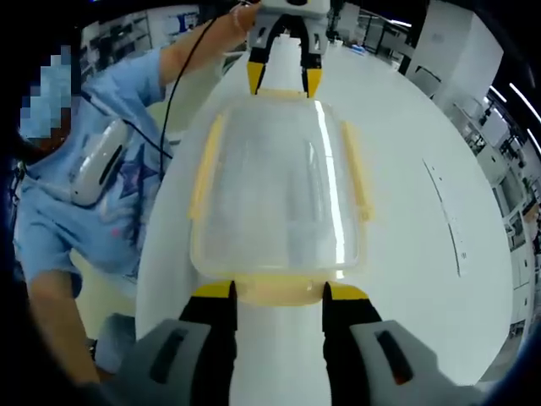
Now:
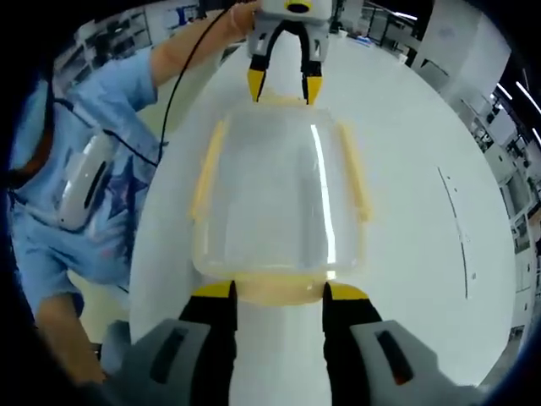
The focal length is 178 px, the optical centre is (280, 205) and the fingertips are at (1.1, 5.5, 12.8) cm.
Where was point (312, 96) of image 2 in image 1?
[312, 89]
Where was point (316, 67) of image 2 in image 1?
[316, 59]
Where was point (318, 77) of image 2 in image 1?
[318, 69]
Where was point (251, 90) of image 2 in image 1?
[250, 81]
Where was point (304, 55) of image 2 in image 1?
[304, 50]
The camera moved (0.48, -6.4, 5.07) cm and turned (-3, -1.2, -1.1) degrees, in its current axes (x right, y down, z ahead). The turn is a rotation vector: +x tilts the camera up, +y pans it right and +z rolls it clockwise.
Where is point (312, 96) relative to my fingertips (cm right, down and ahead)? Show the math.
Same point in image 1: (312, 89)
Lens distortion: too large to triangulate
Estimated depth ≈ 19.4 cm
Right of the camera ≈ 4.0 cm
Down from the camera ≈ -13.8 cm
From the fingertips = (right, down, depth) - fingertips = (4.0, -13.8, 19.4) - (1.1, 5.5, 12.8) = (2.9, -19.3, 6.6) cm
If I closed now, would that point be between the fingertips? no
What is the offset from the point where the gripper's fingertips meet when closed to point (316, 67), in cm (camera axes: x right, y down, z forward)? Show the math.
Same point in image 1: (316, 59)
Lens distortion: too large to triangulate
Estimated depth ≈ 17.1 cm
Right of the camera ≈ 4.5 cm
Down from the camera ≈ -17.4 cm
From the fingertips = (right, down, depth) - fingertips = (4.5, -17.4, 17.1) - (1.1, 5.5, 12.8) = (3.4, -22.9, 4.3) cm
If I closed now, would that point be between the fingertips? no
